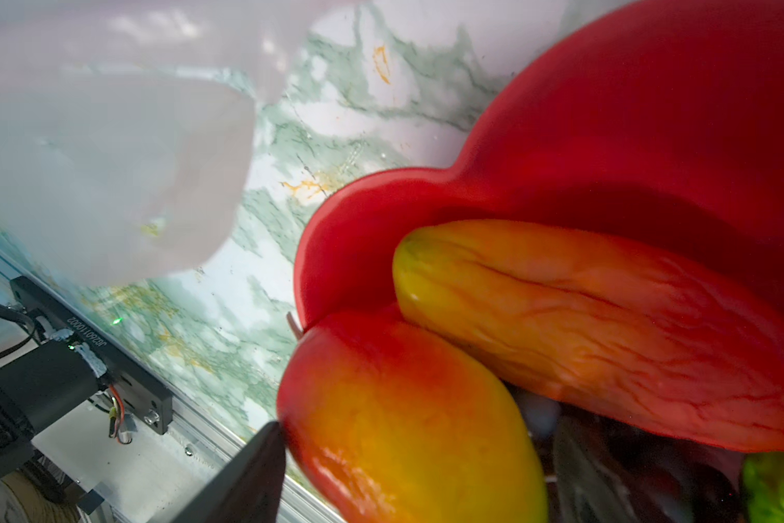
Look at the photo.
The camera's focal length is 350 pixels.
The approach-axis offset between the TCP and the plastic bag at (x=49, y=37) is 15 centimetres.
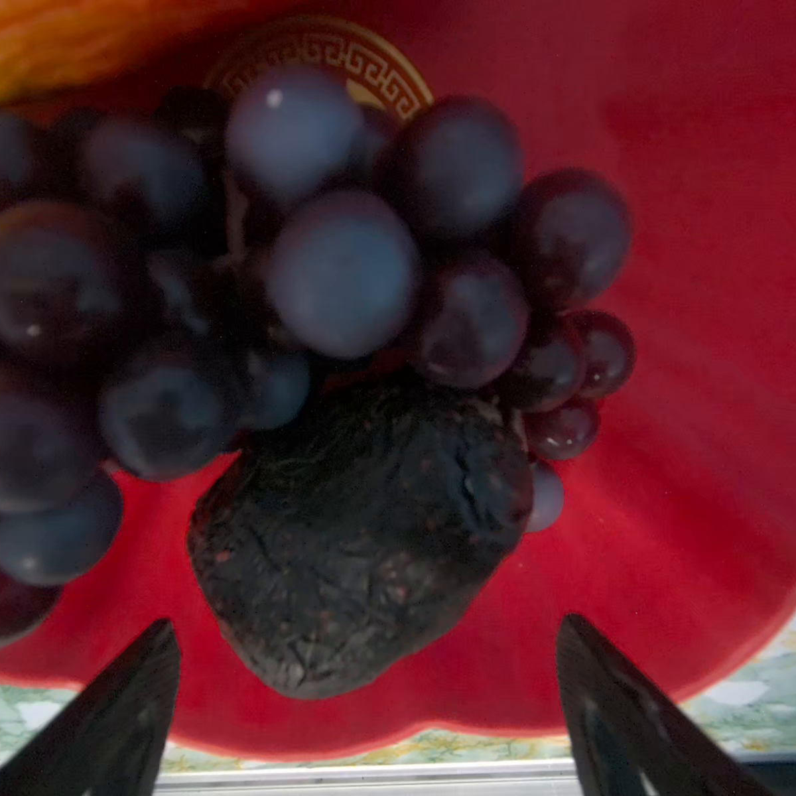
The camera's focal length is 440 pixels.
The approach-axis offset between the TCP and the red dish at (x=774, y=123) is 3 centimetres.
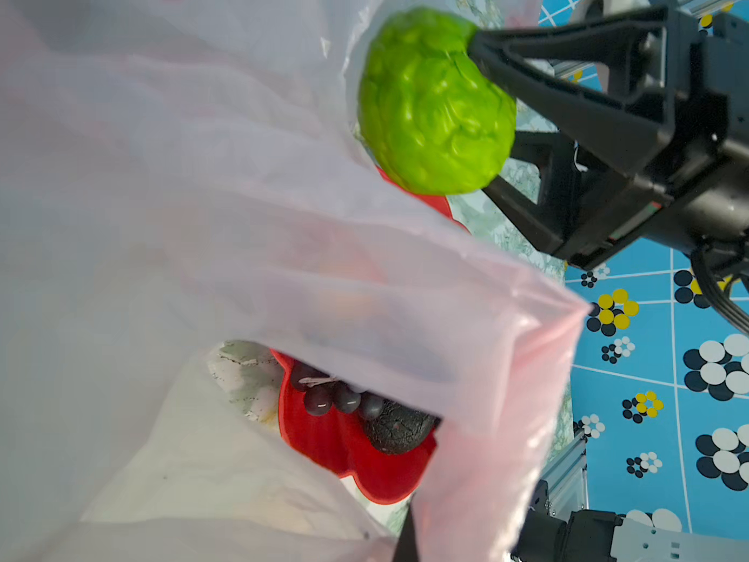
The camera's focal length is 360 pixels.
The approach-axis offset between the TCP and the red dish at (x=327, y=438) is 13 centimetres.
